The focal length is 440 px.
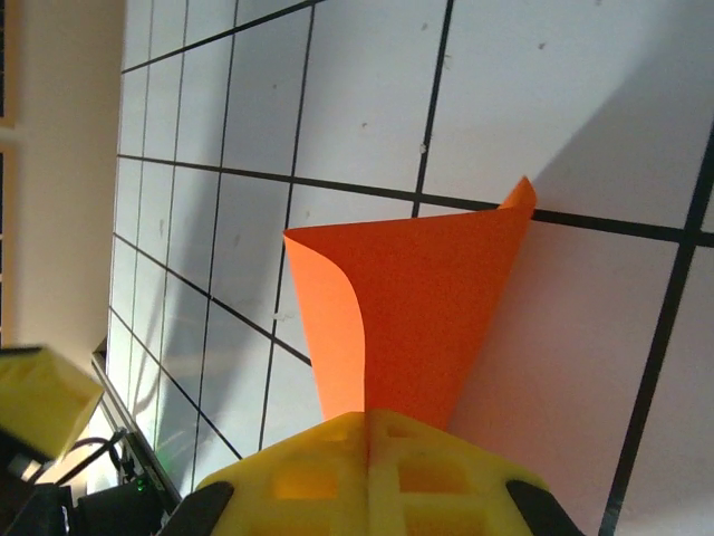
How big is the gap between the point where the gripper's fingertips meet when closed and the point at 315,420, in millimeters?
166

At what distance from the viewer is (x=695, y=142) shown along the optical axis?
11.9 cm

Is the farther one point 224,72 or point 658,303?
point 224,72

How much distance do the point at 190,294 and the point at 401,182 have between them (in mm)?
253

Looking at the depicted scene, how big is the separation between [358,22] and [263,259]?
0.488ft

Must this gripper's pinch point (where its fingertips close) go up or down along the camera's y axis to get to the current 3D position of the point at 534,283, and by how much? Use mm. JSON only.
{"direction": "up", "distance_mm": 31}

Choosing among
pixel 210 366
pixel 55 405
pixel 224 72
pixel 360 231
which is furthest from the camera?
pixel 210 366

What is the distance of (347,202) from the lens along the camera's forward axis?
22.7 cm

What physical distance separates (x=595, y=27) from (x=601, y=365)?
106 millimetres

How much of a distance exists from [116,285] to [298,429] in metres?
0.415

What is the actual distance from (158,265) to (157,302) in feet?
0.122

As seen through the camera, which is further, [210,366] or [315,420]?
[210,366]

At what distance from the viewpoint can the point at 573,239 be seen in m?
0.143

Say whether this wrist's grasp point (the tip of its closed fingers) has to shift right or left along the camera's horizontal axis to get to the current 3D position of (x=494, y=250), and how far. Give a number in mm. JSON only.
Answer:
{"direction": "right", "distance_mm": 41}

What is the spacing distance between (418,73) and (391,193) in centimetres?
5.3

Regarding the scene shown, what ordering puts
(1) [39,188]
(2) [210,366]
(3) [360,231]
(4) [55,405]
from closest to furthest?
(3) [360,231], (4) [55,405], (2) [210,366], (1) [39,188]

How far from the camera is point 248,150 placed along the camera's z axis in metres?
0.304

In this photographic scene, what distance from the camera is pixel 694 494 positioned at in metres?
0.120

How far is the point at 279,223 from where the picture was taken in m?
0.274

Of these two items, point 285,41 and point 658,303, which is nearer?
point 658,303

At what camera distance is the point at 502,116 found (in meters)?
0.161

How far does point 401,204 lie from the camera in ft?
0.653

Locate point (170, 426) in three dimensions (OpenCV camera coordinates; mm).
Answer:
(-180, 148, 423)

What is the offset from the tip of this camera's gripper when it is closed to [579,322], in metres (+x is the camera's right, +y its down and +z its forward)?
(0.070, -0.018, 0.049)

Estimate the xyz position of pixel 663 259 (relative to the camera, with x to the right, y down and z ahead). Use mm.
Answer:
(88, -4, 125)

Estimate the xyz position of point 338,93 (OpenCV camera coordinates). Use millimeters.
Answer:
(-9, -94, 231)

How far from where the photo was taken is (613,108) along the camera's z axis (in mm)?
134
